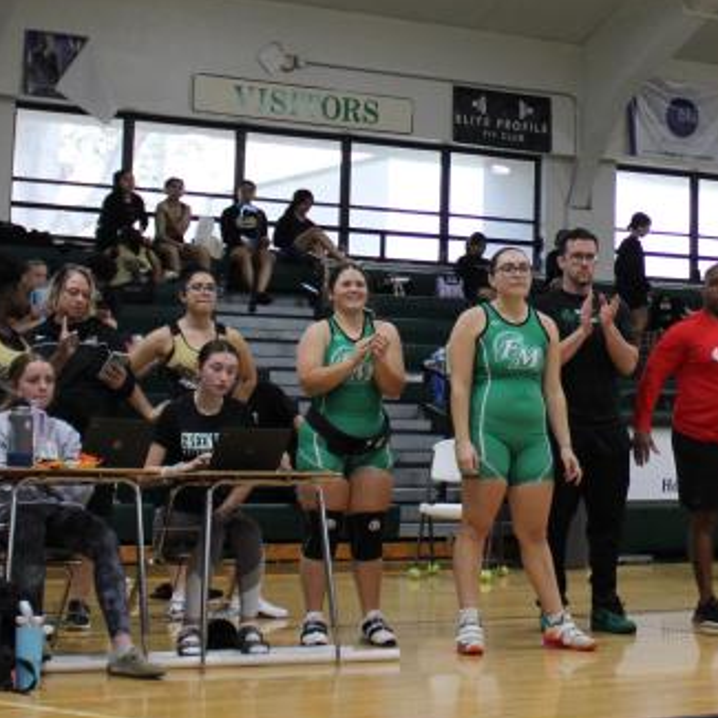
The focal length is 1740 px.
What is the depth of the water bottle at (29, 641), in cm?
507.8
